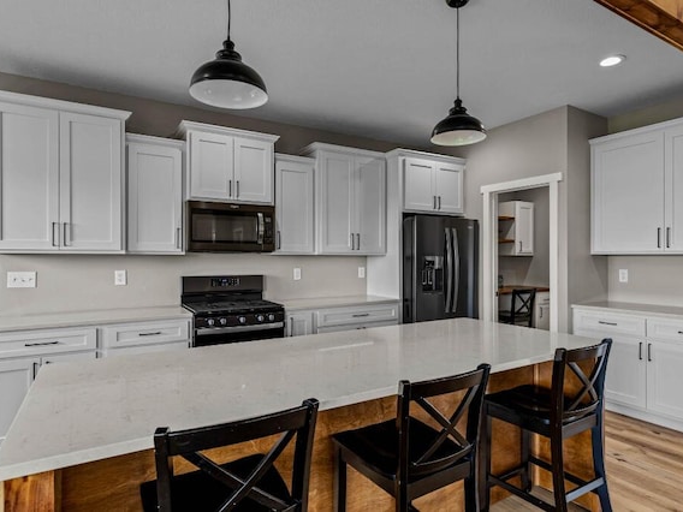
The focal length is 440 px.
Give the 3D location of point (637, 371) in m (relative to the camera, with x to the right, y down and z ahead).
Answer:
(2.32, 0.91, 3.37)

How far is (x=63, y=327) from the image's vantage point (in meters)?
2.88

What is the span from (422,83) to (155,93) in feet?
7.03

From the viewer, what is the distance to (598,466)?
6.41ft

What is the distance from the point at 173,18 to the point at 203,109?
149 cm

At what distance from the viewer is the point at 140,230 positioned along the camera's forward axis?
344cm

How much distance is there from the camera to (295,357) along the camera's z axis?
1898 millimetres

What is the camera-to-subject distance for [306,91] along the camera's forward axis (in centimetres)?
359

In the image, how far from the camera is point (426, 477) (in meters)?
1.41

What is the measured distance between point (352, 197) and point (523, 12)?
2.27 metres

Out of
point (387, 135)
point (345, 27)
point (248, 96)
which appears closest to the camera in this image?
point (248, 96)

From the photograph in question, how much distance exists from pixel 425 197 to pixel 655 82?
81.9 inches

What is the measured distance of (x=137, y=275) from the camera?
368 cm

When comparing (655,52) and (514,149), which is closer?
(655,52)

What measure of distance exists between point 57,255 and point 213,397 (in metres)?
2.68

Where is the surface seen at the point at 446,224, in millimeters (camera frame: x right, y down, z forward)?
(1046, -316, 4340)

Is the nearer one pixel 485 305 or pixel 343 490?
pixel 343 490

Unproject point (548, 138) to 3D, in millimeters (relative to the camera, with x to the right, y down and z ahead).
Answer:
(1888, -1066, 3946)

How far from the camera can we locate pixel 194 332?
3240 millimetres

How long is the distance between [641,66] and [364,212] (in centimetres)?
250

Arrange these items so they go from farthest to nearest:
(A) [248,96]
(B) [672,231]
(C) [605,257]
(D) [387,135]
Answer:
(D) [387,135]
(C) [605,257]
(B) [672,231]
(A) [248,96]

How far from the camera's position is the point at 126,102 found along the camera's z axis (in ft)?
12.1

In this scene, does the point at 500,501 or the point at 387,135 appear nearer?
the point at 500,501
